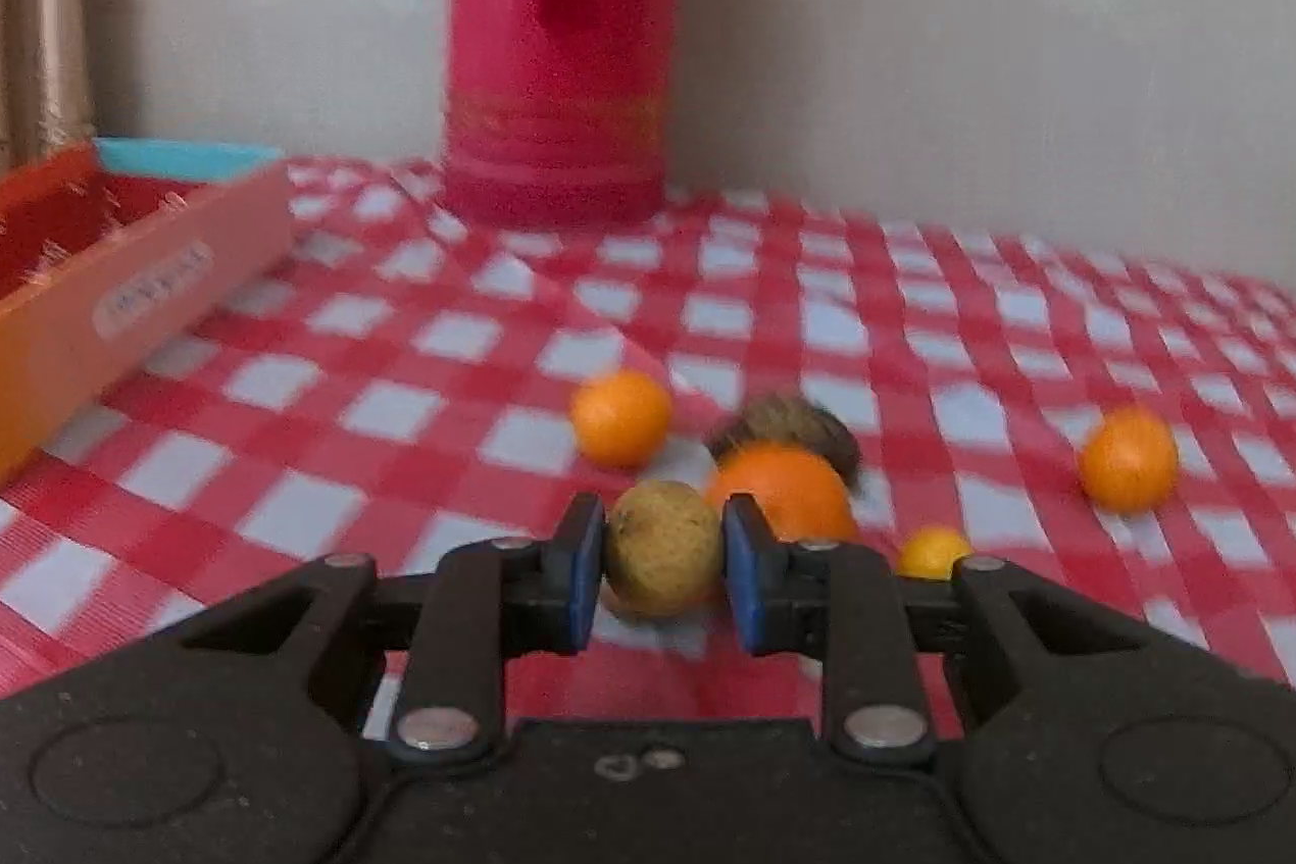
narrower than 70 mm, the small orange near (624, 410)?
yes
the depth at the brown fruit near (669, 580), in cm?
12.2 cm
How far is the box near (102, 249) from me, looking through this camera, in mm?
230 mm
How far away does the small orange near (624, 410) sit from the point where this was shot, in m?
0.236 m
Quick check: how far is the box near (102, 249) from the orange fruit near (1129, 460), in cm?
38.2 cm
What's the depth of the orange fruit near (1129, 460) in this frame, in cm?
22.6 cm
